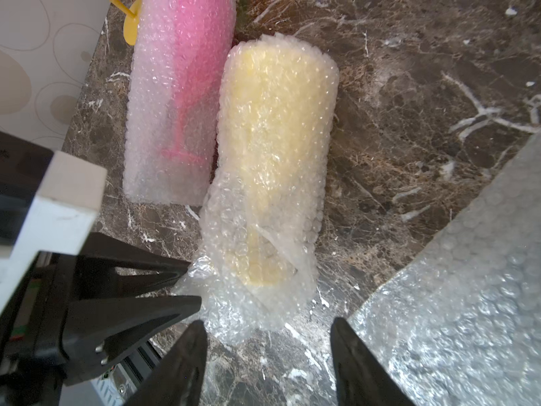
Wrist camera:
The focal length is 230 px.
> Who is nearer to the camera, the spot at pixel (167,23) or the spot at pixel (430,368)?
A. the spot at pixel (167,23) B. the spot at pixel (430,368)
B
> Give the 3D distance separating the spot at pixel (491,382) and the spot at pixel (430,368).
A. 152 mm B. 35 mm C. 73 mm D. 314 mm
B
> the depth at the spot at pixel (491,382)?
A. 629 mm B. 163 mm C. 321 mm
B
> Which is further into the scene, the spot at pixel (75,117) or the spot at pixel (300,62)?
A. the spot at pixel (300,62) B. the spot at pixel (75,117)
B
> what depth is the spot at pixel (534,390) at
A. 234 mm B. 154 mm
B
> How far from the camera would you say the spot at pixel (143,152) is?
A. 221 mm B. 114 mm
A
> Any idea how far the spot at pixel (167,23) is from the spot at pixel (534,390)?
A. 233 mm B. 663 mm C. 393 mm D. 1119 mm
C
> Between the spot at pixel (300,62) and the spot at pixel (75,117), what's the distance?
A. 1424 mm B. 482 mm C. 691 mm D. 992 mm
B
